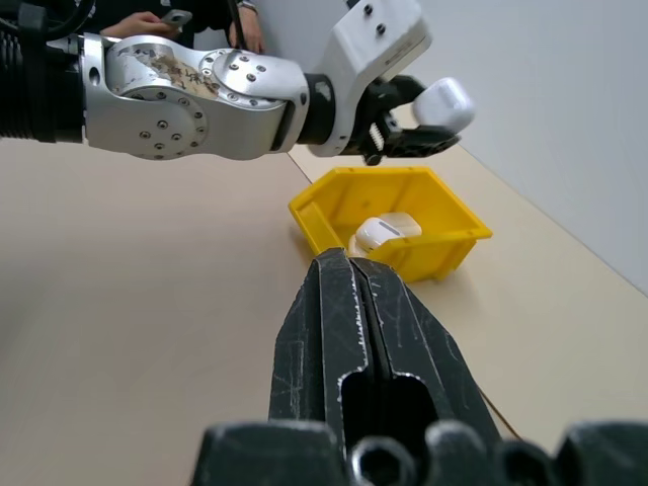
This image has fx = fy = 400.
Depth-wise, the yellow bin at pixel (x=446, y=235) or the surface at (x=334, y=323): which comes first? the surface at (x=334, y=323)
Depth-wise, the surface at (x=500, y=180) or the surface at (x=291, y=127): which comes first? the surface at (x=291, y=127)
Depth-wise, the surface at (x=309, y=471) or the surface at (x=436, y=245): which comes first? the surface at (x=309, y=471)
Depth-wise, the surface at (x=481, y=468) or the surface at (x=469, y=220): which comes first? the surface at (x=481, y=468)
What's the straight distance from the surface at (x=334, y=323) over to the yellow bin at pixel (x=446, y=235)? 343 millimetres
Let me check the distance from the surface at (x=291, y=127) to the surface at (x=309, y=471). 249 millimetres
